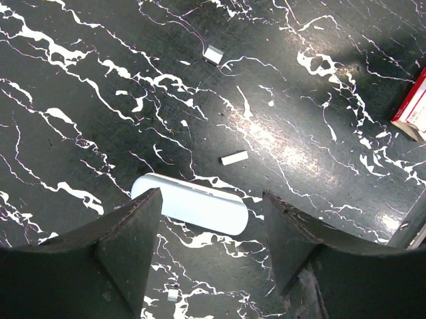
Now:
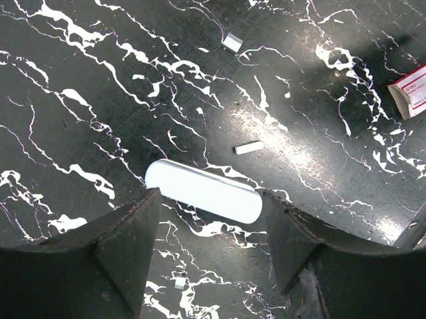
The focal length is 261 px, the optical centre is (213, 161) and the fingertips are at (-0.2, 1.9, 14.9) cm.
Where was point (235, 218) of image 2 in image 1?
[222, 231]
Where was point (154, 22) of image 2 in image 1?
[135, 37]
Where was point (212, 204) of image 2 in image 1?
[201, 216]
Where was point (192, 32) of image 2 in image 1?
[173, 46]
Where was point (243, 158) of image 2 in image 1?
[229, 168]
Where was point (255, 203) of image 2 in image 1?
[243, 214]
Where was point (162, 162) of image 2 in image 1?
[148, 176]
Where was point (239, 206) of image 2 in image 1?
[226, 217]
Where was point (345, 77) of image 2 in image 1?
[328, 82]
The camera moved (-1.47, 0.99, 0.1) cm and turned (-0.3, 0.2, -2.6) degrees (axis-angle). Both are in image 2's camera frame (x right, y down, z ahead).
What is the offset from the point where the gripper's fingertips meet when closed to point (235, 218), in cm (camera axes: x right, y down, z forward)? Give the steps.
In image 1: (222, 231)
Lens distortion: small
With the camera's turn undone = (222, 231) rotated by (0.3, -0.2, 2.6) degrees = (218, 230)
Parallax in x = 218 - 235 = -17 px
Pixels from centre = 218 - 213 = 5 px
Depth = (focal length * move right - pixels from centre * move ahead) / parallax = (261 * (-1.47) - 5 * 0.1) / (-17) = (-383.67 - 0.5) / (-17) = -384.17 / (-17) = 22.6 cm
Right of the camera = (x - centre x) * depth / focal length = (235 - 213) * 22.6 / 261 = 1.9 cm
Down from the camera = (y - centre y) * depth / focal length = (218 - 161) * 22.6 / 261 = 4.9 cm
From the fingertips = (right, down, depth) - fingertips = (1.9, 4.9, 22.6) - (-0.2, 1.9, 14.9) = (2.1, 3.0, 7.7) cm
Between the fingers? no
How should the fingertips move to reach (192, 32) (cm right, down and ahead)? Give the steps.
In image 1: (173, 46)
Lens distortion: small
With the camera's turn undone = (173, 46) rotated by (0.3, -0.2, 2.6) degrees = (177, 43)
Parallax in x = 177 - 192 = -15 px
Pixels from centre = 177 - 213 = -36 px
Depth = (focal length * move right - pixels from centre * move ahead) / parallax = (261 * (-1.47) - (-36) * 0.1) / (-15) = (-383.67 - (-3.6)) / (-15) = -380.07 / (-15) = 25.3 cm
Right of the camera: about -2.1 cm
Down from the camera: about -12.7 cm
From the fingertips = (right, down, depth) - fingertips = (-2.1, -12.7, 25.3) - (-0.2, 1.9, 14.9) = (-1.9, -14.6, 10.4) cm
Between the fingers? no
